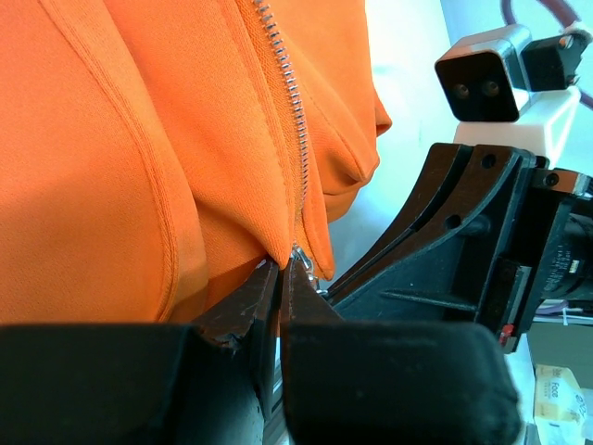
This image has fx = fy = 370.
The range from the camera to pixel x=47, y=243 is 10 centimeters.
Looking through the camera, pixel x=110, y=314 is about 11 centimeters away.
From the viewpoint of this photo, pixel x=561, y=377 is 76 centimeters away.
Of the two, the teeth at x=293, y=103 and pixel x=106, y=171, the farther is the teeth at x=293, y=103.
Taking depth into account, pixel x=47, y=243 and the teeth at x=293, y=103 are 9 centimeters apart.
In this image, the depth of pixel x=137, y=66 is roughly 12 centimeters.
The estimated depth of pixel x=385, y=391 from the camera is 3 centimeters.
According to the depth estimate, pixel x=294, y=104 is 13 centimeters from the camera.
